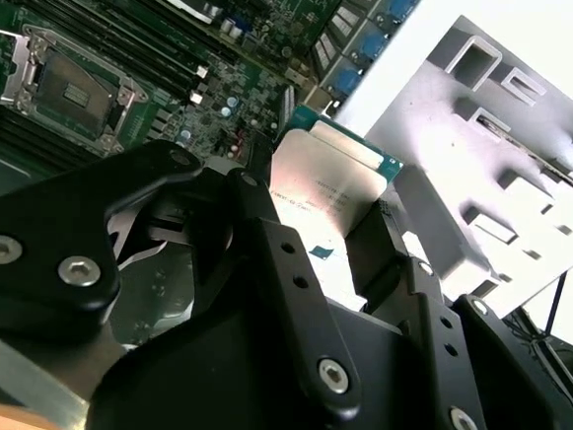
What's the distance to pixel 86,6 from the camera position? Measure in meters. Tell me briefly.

Relative to the camera, pixel 86,6 sits at a depth of 0.282m.

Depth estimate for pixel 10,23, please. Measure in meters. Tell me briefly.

Pixel 10,23 has a depth from the camera of 0.289m.

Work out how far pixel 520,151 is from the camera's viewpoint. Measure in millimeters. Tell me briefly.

Measured from the camera, pixel 520,151 is 359mm away.

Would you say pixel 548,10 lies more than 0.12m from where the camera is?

Yes

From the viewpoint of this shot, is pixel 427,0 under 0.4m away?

Yes

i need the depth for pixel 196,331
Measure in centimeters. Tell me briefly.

The camera sees pixel 196,331 at a depth of 7.0cm.

